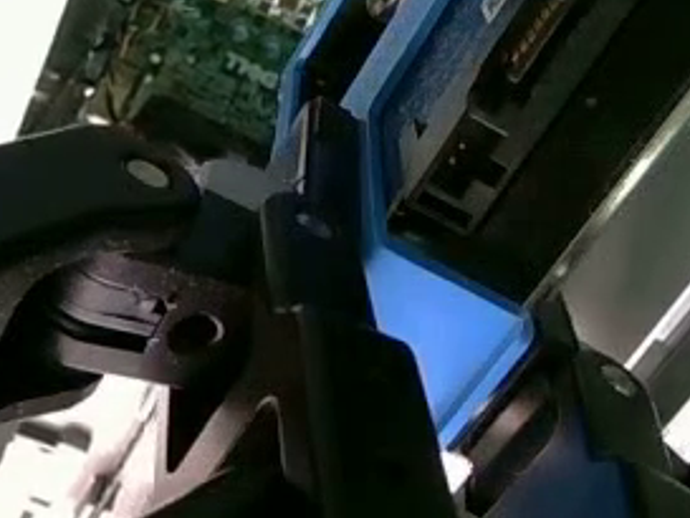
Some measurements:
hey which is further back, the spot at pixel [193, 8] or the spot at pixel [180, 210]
spot at pixel [193, 8]

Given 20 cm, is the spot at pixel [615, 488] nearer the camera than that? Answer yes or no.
Yes.

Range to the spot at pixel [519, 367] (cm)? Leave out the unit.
13.6

